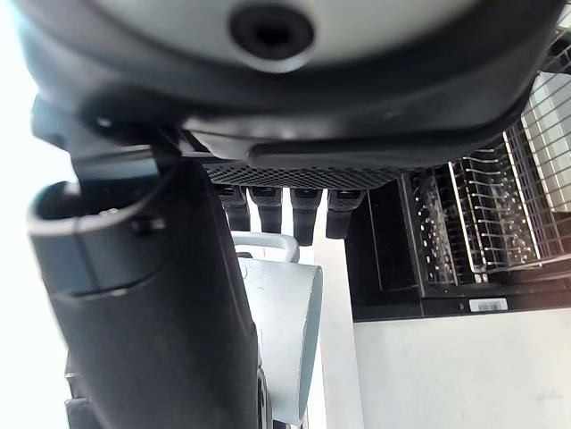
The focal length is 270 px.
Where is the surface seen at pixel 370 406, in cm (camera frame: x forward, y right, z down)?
(30.4, 9.8, 20.5)

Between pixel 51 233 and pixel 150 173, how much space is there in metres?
0.019

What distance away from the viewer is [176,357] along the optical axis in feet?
0.190

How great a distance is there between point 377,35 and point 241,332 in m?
0.070

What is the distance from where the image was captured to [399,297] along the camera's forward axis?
0.350m

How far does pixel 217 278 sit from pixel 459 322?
0.405m

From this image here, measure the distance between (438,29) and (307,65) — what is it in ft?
0.065

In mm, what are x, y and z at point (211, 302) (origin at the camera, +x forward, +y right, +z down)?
(61, -17, 18)

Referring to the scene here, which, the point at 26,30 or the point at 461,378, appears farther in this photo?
the point at 461,378

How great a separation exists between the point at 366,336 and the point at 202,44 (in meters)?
0.346

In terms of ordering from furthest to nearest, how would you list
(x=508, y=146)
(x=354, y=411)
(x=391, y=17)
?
(x=508, y=146), (x=354, y=411), (x=391, y=17)

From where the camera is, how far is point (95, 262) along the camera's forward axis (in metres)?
0.047

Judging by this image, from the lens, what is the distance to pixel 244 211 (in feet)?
0.501

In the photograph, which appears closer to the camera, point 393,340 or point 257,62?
point 257,62

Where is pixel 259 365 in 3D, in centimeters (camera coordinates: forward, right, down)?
(9.9, -0.9, 5.2)

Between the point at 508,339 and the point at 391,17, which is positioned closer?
the point at 391,17

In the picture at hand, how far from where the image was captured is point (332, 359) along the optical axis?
28.7 centimetres

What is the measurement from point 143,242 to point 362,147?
4.7cm

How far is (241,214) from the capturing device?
0.154 metres

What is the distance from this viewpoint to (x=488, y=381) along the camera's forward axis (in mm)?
347

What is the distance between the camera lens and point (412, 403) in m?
0.317

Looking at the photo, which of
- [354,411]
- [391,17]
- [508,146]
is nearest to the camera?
[391,17]

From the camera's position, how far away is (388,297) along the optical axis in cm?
34.7
